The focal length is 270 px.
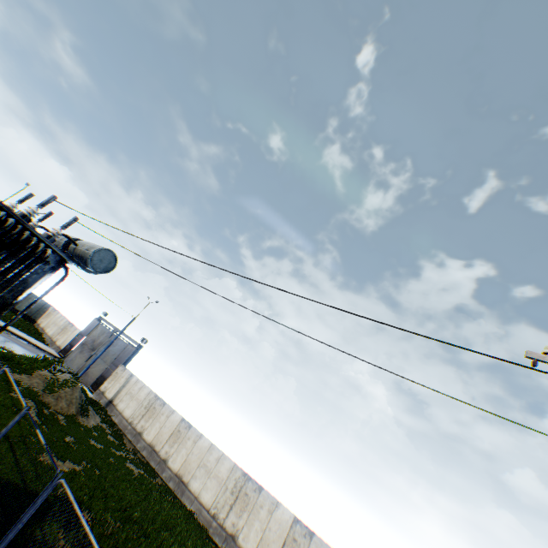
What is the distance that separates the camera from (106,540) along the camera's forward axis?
9969 millimetres

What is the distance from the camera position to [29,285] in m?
7.31

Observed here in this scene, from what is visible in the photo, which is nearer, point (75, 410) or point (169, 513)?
point (169, 513)

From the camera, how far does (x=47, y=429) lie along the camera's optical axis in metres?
14.9

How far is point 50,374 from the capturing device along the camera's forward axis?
2019 centimetres

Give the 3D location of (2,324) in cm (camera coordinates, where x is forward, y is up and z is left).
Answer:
(2841, -528, 2818)

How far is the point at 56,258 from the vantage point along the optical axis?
300 inches

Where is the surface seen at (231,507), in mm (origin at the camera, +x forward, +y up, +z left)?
(16953, -14437, 2622)

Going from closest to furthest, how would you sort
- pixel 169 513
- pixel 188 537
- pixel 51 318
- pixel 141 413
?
pixel 188 537 < pixel 169 513 < pixel 141 413 < pixel 51 318

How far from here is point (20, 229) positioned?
21.5 feet

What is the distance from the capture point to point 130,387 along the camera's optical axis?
26.1m

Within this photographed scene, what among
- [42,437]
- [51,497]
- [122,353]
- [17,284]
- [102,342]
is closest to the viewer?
[17,284]

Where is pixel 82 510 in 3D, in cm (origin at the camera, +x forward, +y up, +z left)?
(1095, -946, 765)

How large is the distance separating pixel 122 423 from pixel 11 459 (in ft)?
46.7

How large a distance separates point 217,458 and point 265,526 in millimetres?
5141

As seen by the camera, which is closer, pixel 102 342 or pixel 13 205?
pixel 13 205

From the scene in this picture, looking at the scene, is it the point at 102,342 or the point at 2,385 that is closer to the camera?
the point at 2,385

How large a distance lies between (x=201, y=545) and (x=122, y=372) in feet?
59.5

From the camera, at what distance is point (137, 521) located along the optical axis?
486 inches

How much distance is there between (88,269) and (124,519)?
38.9ft

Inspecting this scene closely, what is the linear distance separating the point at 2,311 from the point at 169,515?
1461cm

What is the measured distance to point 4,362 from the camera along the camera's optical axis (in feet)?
56.5

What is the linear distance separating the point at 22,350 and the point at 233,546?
82.5 ft
